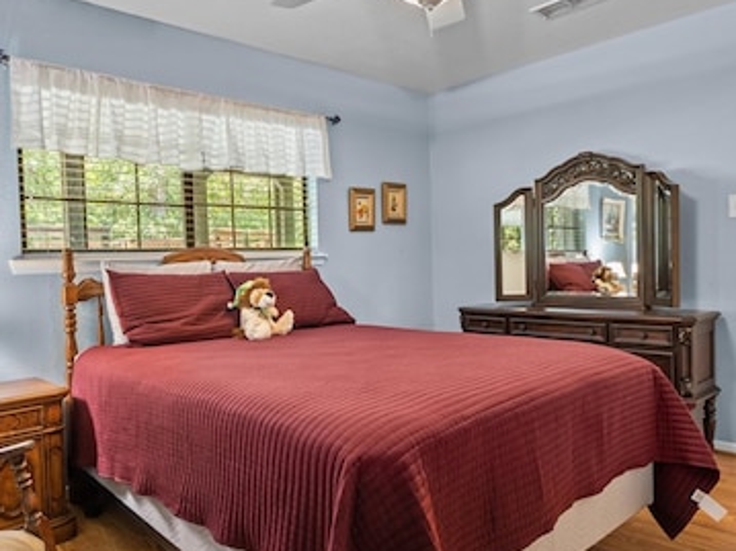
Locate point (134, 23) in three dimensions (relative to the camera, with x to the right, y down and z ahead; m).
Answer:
(-1.30, -1.40, 3.18)

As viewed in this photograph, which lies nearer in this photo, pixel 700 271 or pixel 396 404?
pixel 396 404

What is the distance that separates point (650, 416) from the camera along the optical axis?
2259 mm

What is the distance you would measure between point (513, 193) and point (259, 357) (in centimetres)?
268

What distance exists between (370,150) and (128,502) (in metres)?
3.09

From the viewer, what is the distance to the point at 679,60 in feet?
12.0

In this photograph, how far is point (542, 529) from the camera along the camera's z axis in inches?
67.5

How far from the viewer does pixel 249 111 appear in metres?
3.69

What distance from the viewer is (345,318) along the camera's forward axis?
3.56 metres

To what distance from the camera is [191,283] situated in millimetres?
2991

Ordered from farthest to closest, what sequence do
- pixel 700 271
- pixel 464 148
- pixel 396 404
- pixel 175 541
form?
1. pixel 464 148
2. pixel 700 271
3. pixel 175 541
4. pixel 396 404

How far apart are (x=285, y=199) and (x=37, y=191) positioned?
161 centimetres

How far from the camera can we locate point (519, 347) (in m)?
2.44

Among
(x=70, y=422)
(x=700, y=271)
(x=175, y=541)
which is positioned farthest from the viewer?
(x=700, y=271)

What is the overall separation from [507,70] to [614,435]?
10.3 feet

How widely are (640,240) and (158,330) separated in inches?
112

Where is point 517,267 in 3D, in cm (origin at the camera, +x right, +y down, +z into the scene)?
(107, -6, 436)

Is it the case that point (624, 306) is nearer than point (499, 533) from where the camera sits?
No

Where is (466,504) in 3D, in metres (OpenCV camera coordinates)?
(0.24, 0.58, 1.50)

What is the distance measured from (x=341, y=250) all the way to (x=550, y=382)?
2580 mm

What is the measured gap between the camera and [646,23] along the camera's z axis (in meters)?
3.67

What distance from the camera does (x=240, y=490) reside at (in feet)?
5.15

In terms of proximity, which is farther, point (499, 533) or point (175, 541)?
point (175, 541)
